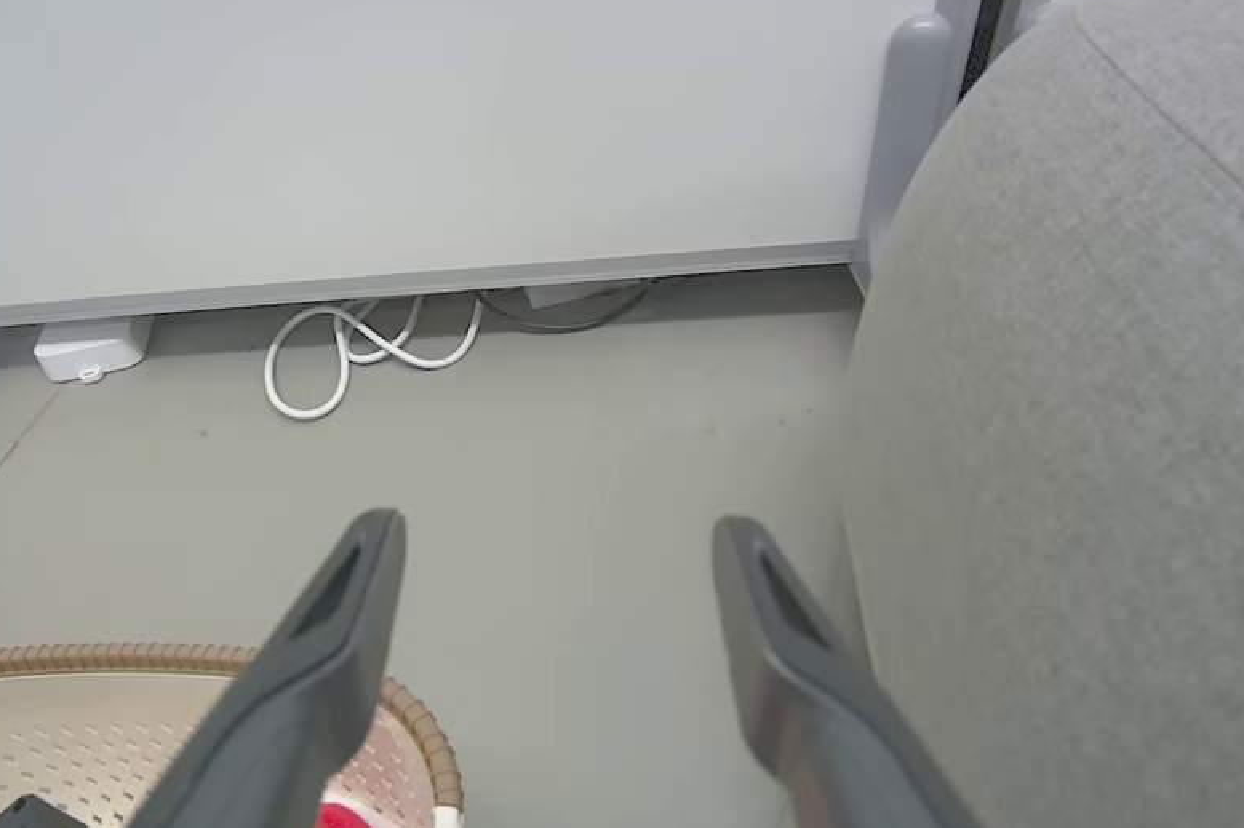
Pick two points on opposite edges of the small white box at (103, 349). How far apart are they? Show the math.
True size ≈ 10.0 cm
Edges: (36, 356), (146, 346)
Apparent size = sqrt((146 - 36)^2 + (356 - 346)^2) = 110 px
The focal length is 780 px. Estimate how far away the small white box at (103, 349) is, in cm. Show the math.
Distance = focal length * true size / apparent size = 780 * 10.0 / 110 = 70.9 cm
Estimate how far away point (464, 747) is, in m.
0.46
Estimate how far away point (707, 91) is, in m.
0.54
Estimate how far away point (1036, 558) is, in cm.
18.9
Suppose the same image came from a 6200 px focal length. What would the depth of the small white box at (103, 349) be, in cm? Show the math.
Distance = focal length * true size / apparent size = 6200 * 10.0 / 110 = 563.6 cm
